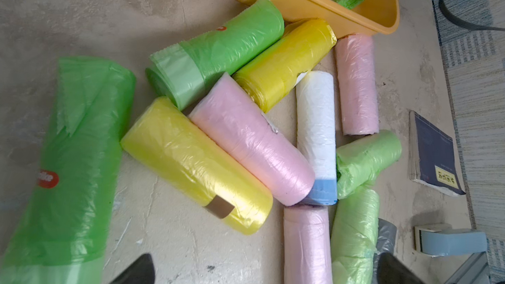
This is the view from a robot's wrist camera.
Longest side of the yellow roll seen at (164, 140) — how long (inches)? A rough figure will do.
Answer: I make the yellow roll seen at (164, 140) about 5 inches.
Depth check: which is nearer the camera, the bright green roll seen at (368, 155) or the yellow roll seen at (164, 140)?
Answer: It looks like the yellow roll is nearer.
